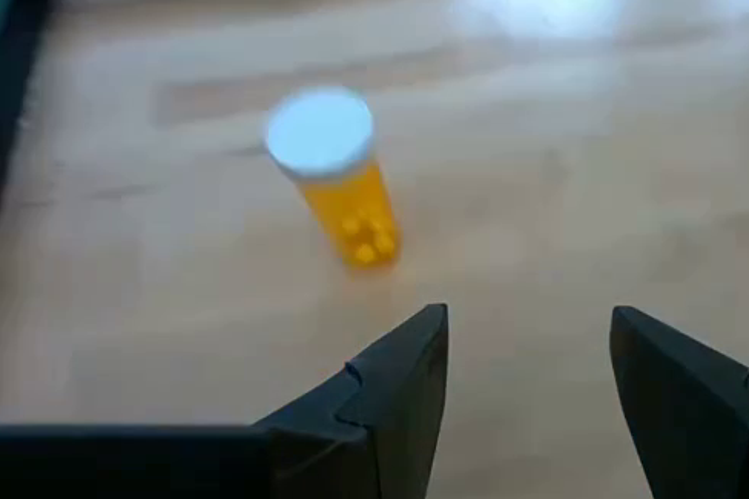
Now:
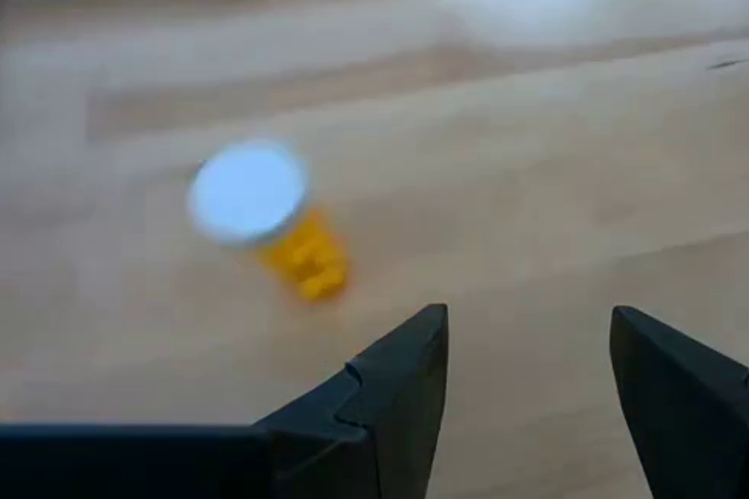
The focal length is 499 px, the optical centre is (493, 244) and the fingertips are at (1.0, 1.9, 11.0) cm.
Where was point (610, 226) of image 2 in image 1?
[646, 203]
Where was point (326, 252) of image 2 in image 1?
[379, 220]
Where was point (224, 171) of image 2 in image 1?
[295, 117]
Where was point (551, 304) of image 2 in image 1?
[589, 277]
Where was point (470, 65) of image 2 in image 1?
[508, 55]
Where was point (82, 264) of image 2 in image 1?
[143, 235]
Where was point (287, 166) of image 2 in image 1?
[358, 107]
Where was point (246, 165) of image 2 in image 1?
[316, 106]
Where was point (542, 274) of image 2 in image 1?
[579, 248]
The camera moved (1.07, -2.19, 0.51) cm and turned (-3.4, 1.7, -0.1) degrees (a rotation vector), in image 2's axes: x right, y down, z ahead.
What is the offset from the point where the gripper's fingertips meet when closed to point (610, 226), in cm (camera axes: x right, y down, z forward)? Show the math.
In image 1: (646, 203)
Lens distortion: small
Without the rotation = (646, 203) rotated by (3.4, -1.7, 0.1) degrees = (631, 174)
Disparity in y = 174 − 226 = -52 px
Pixels from centre = 174 − 244 = -70 px
Depth = (focal length × move down − pixels from centre × move ahead) / disparity = (499 × (-2.19) − (-70) × 0.51) / (-52) = (-1092.81 − (-35.7)) / (-52) = -1057.11 / (-52) = 20.3 cm
Right of the camera = (x − centre x) × depth / focal length = (610 − 493) × 20.3 / 499 = 4.8 cm
Down from the camera = (y − centre y) × depth / focal length = (226 − 244) × 20.3 / 499 = -0.7 cm
Offset = (right, down, depth) − fingertips = (4.8, -0.7, 20.3) − (1.0, 1.9, 11.0) = (3.8, -2.6, 9.3) cm
If I closed now, would that point be between the fingertips? no
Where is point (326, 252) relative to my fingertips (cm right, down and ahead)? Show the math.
In image 1: (379, 220)
Lens distortion: small
Without the rotation = (379, 220) rotated by (3.4, -1.7, 0.1) degrees = (363, 190)
Disparity in y = 190 − 252 = -62 px
Pixels from centre = 190 − 244 = -54 px
Depth = (focal length × move down − pixels from centre × move ahead) / disparity = (499 × (-2.19) − (-54) × 0.51) / (-62) = (-1092.81 − (-27.54)) / (-62) = -1065.27 / (-62) = 17.2 cm
Right of the camera = (x − centre x) × depth / focal length = (326 − 493) × 17.2 / 499 = -5.8 cm
Down from the camera = (y − centre y) × depth / focal length = (252 − 244) × 17.2 / 499 = 0.3 cm
Offset = (right, down, depth) − fingertips = (-5.8, 0.3, 17.2) − (1.0, 1.9, 11.0) = (-6.8, -1.6, 6.2) cm
If I closed now, would that point be between the fingertips? no
